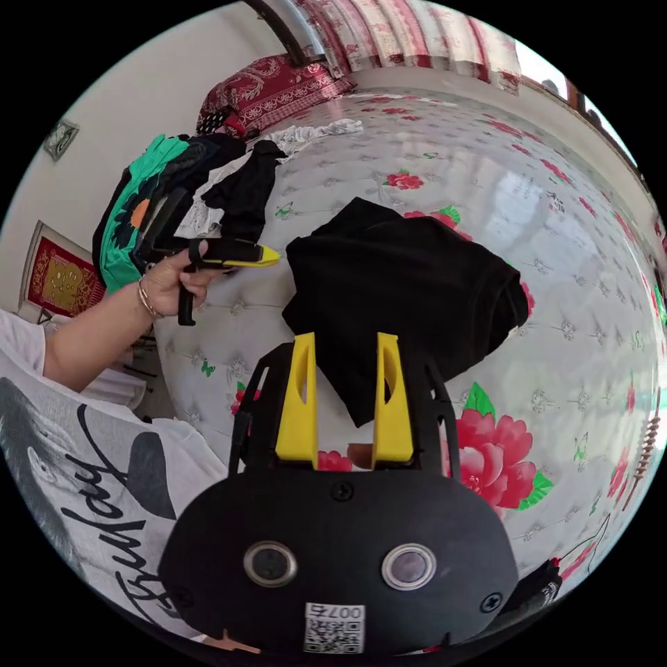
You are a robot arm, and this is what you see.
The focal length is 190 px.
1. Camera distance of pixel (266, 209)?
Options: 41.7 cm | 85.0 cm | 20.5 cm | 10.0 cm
41.7 cm
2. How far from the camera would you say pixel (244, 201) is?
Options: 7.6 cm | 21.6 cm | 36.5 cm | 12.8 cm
36.5 cm
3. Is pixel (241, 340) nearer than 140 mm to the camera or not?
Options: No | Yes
No
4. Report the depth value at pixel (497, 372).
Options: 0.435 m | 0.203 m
0.203 m
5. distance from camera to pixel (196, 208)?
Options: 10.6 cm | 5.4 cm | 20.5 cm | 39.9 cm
39.9 cm
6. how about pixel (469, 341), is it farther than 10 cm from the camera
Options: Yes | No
Yes
